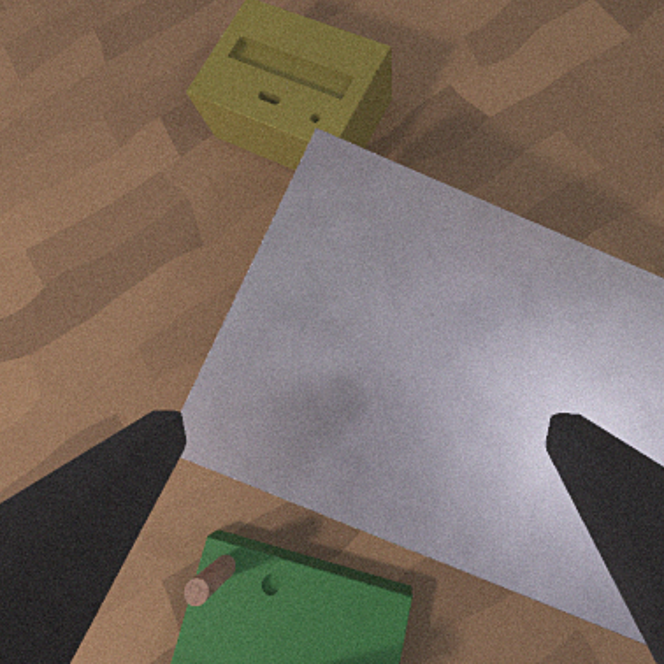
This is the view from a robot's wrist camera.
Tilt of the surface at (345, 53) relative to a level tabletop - 0 degrees
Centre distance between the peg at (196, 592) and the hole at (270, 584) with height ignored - 25 millimetres
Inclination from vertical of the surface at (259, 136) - 0 degrees
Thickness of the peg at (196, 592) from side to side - 11 millimetres
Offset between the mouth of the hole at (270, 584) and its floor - 4 millimetres
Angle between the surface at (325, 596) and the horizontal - 0 degrees
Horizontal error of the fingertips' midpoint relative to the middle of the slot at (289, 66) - 205 millimetres
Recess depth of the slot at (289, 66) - 6 millimetres
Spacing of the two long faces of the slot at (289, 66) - 16 millimetres
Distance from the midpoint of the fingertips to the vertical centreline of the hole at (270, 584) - 97 millimetres
